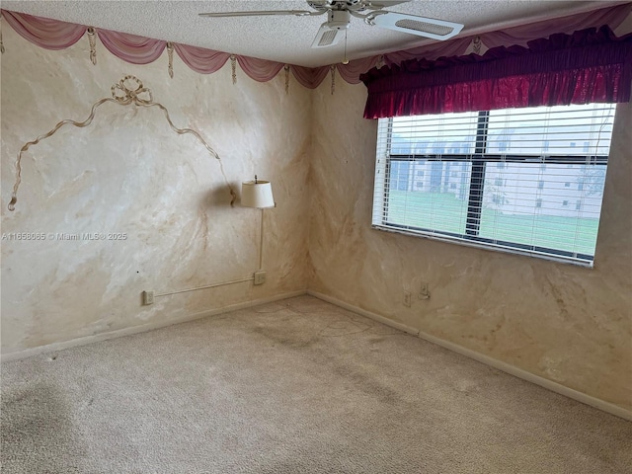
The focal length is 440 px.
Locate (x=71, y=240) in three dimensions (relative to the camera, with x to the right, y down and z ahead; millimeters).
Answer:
(-1726, 24, 3111)

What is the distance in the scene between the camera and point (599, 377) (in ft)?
8.52

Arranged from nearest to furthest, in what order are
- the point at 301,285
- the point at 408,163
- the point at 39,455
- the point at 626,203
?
the point at 39,455, the point at 626,203, the point at 408,163, the point at 301,285

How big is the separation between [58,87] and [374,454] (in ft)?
9.72

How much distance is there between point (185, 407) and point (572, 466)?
1.99 meters

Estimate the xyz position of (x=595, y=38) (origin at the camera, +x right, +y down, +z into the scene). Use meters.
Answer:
(1.51, -1.07, 2.37)

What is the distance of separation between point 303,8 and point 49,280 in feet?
8.07

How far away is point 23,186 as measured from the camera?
2.88 metres

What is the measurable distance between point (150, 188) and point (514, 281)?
8.95 ft

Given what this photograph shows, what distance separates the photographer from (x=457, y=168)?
10.5 ft

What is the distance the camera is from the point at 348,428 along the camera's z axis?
2.33 m

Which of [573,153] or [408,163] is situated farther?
[408,163]

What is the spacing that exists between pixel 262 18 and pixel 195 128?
3.93 feet

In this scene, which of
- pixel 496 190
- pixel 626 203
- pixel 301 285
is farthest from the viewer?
pixel 301 285

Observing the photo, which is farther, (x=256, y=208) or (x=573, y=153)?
(x=256, y=208)

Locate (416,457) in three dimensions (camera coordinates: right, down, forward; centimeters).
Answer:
(48, 106, 211)

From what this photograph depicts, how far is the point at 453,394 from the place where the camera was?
2.70 metres

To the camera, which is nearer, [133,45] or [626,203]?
[626,203]

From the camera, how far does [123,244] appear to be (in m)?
3.34

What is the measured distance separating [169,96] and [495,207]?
100 inches

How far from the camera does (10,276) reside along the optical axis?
291 cm

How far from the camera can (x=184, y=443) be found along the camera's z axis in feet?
7.09

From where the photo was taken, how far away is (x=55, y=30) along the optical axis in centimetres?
285
